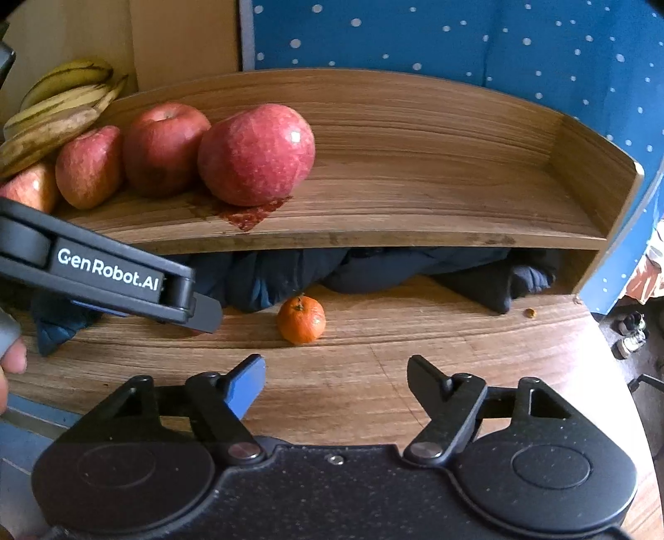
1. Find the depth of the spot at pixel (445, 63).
About 19.1cm from the camera.
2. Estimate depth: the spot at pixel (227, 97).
Close to 19.0cm.
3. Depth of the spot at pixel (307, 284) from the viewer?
Roughly 20.2cm from the viewpoint.
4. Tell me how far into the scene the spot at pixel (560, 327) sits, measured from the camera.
Roughly 20.2cm.
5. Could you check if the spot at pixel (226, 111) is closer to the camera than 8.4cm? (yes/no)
no
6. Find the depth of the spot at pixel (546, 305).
The camera is 21.8cm from the spot at pixel (546, 305).
